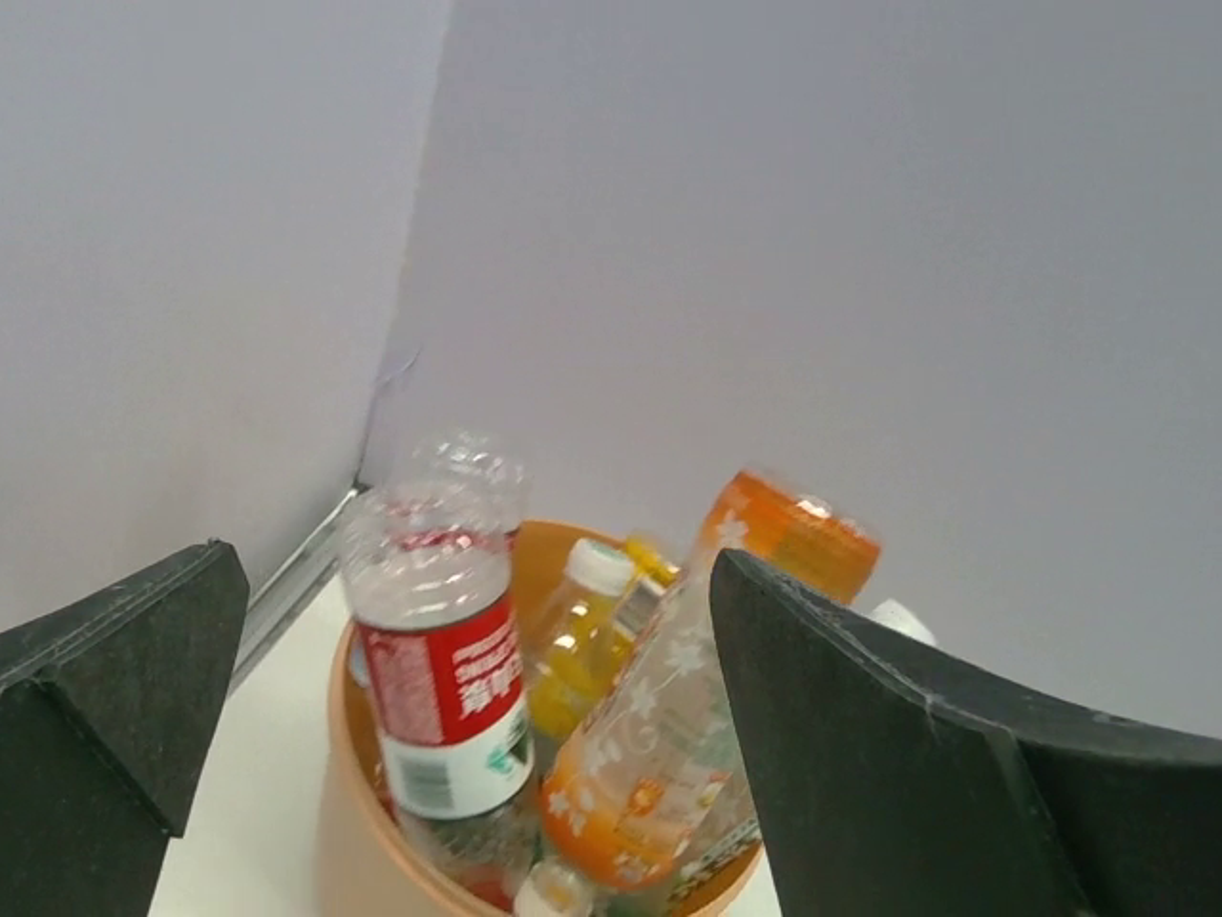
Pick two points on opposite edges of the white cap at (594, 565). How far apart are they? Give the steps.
Physical size ≈ 3.2 cm
Endpoints: (569, 553), (628, 582)
Size in the image = √((628 − 569)² + (582 − 553)²) = 66 px
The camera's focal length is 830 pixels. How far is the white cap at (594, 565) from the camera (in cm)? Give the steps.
Depth = focal length × physical size ÷ size in the image = 830 × 3.2 ÷ 66 = 40.2 cm
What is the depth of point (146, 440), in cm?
44.8
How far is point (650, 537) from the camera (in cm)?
71.0
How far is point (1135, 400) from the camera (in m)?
0.49
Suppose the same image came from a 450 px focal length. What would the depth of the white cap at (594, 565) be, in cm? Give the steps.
Depth = focal length × physical size ÷ size in the image = 450 × 3.2 ÷ 66 = 21.8 cm
